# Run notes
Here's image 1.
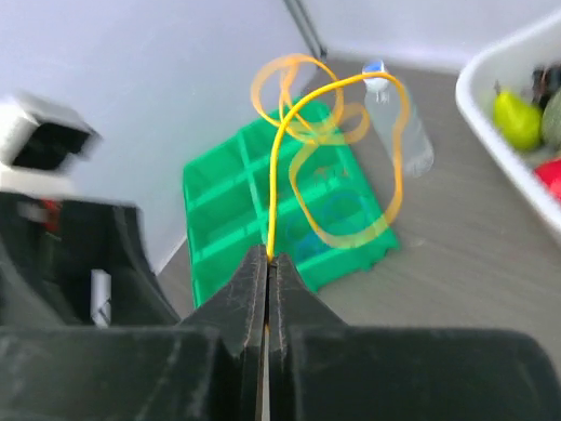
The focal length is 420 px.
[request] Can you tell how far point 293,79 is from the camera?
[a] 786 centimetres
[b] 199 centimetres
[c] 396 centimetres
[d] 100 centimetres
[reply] [d] 100 centimetres
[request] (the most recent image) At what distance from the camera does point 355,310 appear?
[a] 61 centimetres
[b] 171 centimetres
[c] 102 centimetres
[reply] [a] 61 centimetres
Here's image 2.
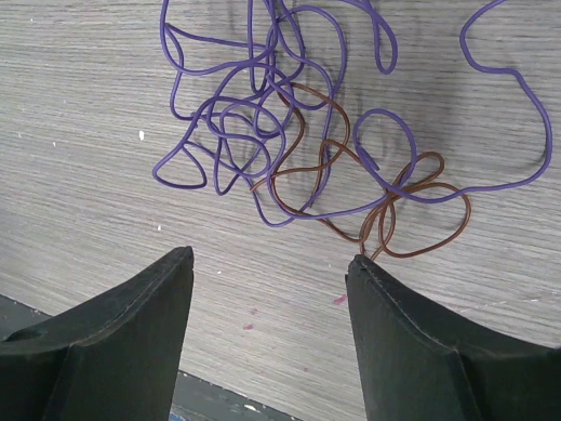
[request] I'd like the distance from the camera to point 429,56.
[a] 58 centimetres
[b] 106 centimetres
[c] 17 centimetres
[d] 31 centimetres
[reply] [c] 17 centimetres
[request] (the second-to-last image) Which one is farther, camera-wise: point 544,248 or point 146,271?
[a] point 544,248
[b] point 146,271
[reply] [a] point 544,248
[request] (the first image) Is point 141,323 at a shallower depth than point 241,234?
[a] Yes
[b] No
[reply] [a] Yes
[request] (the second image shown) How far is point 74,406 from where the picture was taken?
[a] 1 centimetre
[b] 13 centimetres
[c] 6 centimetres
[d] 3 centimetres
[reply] [c] 6 centimetres
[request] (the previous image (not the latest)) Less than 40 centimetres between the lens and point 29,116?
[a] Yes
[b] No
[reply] [a] Yes
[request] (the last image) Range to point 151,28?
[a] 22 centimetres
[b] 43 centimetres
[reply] [a] 22 centimetres
